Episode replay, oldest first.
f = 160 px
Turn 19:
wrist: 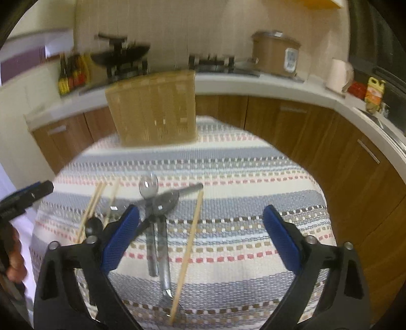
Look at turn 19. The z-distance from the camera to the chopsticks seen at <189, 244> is 7 in.
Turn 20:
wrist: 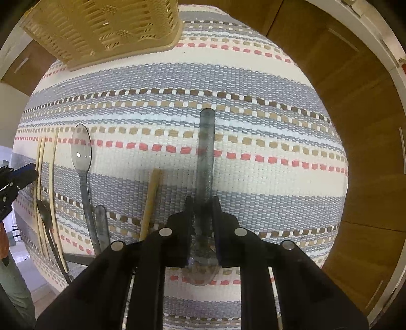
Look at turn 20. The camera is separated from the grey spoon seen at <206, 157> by 5 in.
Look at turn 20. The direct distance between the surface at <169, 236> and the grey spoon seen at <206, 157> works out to 3 in.
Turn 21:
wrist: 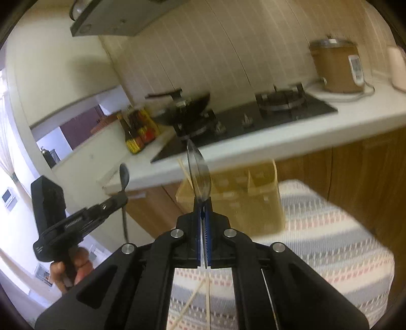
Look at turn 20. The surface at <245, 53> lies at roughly 6 in from the camera.
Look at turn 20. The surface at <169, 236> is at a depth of 3 in.
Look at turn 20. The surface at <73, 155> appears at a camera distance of 5 in.
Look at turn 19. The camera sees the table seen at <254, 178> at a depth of 10 in.
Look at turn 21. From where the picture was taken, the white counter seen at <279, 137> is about 14 in away.
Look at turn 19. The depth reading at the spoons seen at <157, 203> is 9 in.
